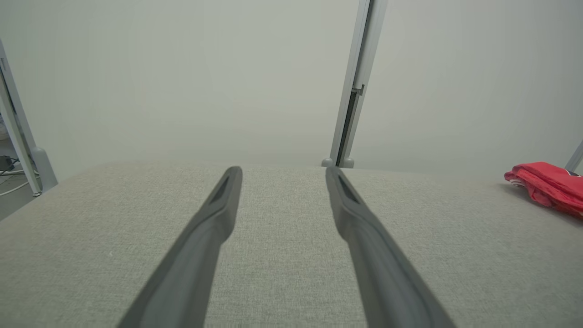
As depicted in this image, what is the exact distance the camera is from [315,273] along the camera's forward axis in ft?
0.757

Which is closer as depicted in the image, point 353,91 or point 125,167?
point 125,167

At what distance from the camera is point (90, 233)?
9.83 inches

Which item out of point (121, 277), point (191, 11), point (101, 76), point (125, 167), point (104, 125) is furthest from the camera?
point (104, 125)

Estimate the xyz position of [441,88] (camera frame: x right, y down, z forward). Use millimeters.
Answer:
(514, -286, 734)

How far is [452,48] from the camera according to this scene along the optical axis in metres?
0.672

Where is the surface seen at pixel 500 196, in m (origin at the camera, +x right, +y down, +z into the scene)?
(0.417, 0.048, 0.421)

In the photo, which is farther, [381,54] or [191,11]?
[381,54]

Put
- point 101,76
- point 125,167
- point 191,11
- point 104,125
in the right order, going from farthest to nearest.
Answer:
1. point 104,125
2. point 101,76
3. point 191,11
4. point 125,167

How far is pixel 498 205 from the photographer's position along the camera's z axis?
386 mm

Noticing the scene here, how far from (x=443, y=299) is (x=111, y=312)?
311 mm

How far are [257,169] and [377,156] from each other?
589 millimetres

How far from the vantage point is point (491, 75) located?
716mm

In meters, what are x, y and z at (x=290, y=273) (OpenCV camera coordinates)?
(-0.001, 0.106, 0.228)

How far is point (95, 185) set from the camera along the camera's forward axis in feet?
1.146

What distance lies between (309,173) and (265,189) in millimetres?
116

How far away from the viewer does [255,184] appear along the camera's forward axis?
380 mm

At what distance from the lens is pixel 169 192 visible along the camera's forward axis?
0.336m

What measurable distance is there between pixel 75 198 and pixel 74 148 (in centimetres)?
66.9

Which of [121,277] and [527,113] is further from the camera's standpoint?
[527,113]

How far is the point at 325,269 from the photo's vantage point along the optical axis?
23.6 cm

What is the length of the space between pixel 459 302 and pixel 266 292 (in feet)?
0.646

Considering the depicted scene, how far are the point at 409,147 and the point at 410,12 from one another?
1.460ft
